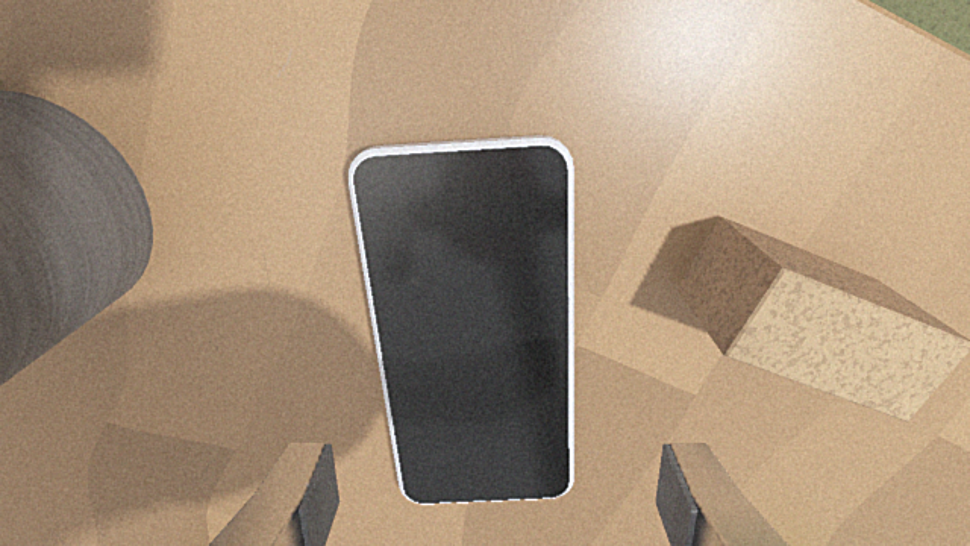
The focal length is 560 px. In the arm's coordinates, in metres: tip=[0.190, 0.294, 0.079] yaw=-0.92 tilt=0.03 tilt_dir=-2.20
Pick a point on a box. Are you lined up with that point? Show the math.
Box: at (817, 322)
Going straight down, the gripper lands at: (494, 335)
Error right in the picture ≈ 0.092 m
Error up in the picture ≈ 0.027 m
Picture right, in the arm's axes = (cos(yaw), sin(yaw)) = (cos(-0.92), sin(-0.92)) = (0.606, -0.796)
Picture up, in the arm's axes = (-sin(yaw), cos(yaw)) = (0.796, 0.606)
Move = error right × picture right + error up × picture up = 0.092 × (0.606, -0.796) + 0.027 × (0.796, 0.606) = (0.077, -0.057) m
Goal = tip + move = (0.190, 0.294) + (0.077, -0.057) = (0.267, 0.237) m
Distance to move = √(0.077² + (-0.057)²) = 0.096 m
Lined up (within 0.02 m)? 0.096 ≥ 0.02, so no
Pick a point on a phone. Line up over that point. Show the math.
Phone: at (472, 313)
Going straight down, the gripper lands at: (494, 335)
Error right in the picture ≈ -0.008 m
Error up in the picture ≈ 0.010 m
Picture right, in the arm's axes = (cos(yaw), sin(yaw)) = (cos(-0.92), sin(-0.92)) = (0.606, -0.796)
Picture up, in the arm's axes = (-sin(yaw), cos(yaw)) = (0.796, 0.606)
Move = error right × picture right + error up × picture up = -0.008 × (0.606, -0.796) + 0.010 × (0.796, 0.606) = (0.003, 0.012) m
Goal = tip + move = (0.190, 0.294) + (0.003, 0.012) = (0.193, 0.306) m
Distance to move = √(0.003² + 0.012²) = 0.012 m
Lined up to begin with (within 0.02 m)? 0.012 < 0.02, so yes
